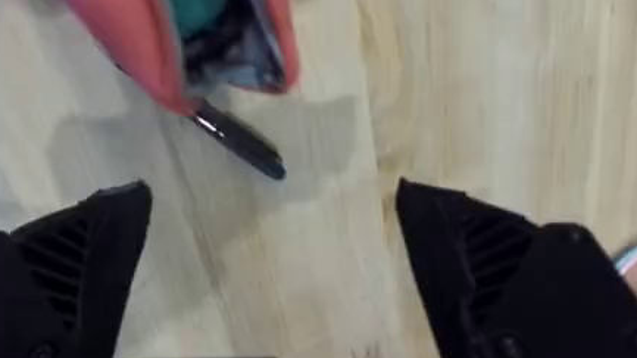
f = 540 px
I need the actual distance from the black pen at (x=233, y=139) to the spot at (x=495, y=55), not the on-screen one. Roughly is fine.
Approx. 0.19 m.
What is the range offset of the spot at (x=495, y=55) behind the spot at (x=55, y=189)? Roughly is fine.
Approx. 0.07 m.
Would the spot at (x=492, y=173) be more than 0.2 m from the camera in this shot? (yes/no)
Yes.
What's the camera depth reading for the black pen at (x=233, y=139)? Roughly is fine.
Approx. 0.33 m.
